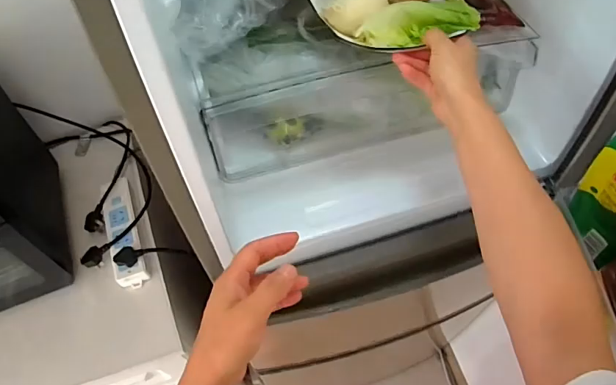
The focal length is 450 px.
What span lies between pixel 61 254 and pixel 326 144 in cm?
44.8

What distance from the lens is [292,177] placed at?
576 mm

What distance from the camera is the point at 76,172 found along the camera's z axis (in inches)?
31.03

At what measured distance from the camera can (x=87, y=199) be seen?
0.767m

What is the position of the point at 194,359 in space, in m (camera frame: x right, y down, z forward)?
(-0.087, 0.128, 0.324)

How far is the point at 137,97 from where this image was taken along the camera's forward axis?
0.271 meters

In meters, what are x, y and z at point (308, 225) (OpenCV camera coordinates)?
(0.001, 0.037, 0.504)

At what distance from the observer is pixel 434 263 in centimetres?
56.1

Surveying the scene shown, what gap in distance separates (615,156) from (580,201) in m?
0.099

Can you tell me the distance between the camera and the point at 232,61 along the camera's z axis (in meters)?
0.530

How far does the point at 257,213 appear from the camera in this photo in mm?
509

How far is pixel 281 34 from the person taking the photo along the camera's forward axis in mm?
573

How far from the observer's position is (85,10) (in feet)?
0.693

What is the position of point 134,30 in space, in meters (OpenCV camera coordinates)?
(-0.097, -0.095, 0.234)
